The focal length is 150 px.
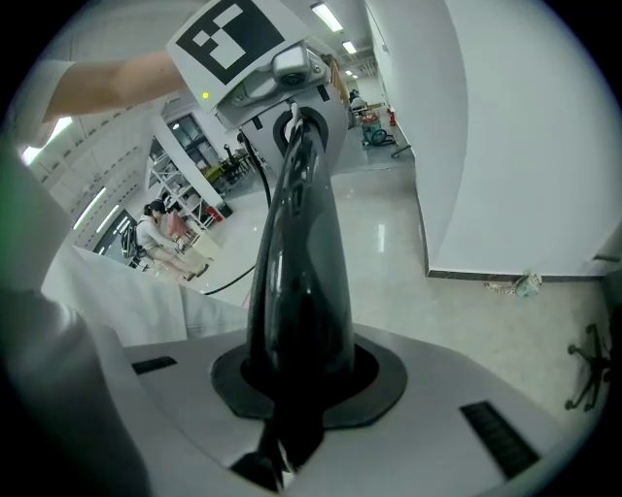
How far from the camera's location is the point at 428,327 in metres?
0.654

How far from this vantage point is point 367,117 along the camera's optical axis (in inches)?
67.12

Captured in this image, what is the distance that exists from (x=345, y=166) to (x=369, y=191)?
46.5 cm

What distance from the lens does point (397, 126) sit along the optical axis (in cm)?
214.6

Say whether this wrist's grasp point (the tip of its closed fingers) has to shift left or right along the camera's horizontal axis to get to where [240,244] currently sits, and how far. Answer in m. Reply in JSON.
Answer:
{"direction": "left", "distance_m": 1.052}

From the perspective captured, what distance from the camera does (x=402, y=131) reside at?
1685 mm

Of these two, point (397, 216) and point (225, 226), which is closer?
point (397, 216)

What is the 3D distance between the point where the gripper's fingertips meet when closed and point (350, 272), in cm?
104.6

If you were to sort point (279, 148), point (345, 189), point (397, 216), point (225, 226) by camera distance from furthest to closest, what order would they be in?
point (225, 226) → point (345, 189) → point (397, 216) → point (279, 148)

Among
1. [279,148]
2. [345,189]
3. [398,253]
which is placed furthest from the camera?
[345,189]

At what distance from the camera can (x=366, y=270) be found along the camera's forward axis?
3.481 feet

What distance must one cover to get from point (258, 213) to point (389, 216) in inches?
80.34

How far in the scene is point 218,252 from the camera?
2.047 meters

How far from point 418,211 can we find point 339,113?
4.833ft

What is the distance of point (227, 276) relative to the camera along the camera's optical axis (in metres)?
1.625

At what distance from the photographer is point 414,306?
2.509ft

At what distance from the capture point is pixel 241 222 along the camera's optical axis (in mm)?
2452

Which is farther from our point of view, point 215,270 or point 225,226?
point 225,226

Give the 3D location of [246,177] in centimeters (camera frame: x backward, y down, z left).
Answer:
(-366.7, -198.3, 189.6)

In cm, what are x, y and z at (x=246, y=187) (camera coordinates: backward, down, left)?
(-282.6, -127.5, 143.5)

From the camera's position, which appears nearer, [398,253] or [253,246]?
[398,253]

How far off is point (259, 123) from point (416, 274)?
111.6 cm

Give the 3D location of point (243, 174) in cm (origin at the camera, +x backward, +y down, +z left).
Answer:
(-417.6, -237.5, 227.5)

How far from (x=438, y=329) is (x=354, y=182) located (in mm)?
1595

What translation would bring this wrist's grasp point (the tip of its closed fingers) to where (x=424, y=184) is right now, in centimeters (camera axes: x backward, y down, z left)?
(-84.7, -55.4, -88.0)

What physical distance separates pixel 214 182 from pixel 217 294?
503.8 centimetres

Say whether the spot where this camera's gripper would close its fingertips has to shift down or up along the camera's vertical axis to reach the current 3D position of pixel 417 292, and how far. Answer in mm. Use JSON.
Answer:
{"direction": "down", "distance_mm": 234}
